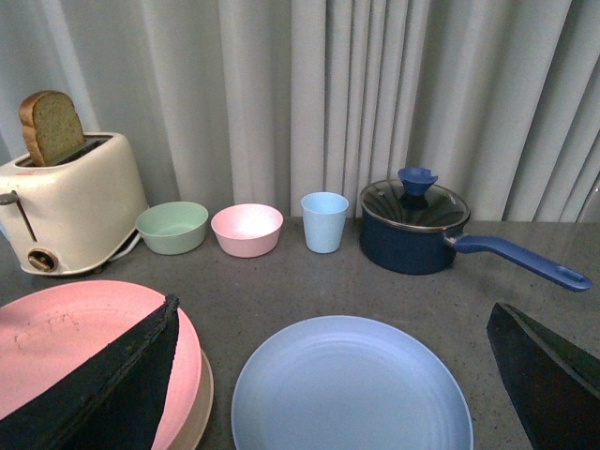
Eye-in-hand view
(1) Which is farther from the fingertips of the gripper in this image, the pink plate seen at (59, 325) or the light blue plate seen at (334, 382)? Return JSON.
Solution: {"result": "pink plate"}
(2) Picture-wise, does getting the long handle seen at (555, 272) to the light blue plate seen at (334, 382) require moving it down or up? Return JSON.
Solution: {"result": "down"}
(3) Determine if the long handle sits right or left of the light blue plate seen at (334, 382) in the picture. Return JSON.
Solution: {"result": "right"}
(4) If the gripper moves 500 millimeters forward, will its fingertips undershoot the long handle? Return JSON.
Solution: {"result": false}
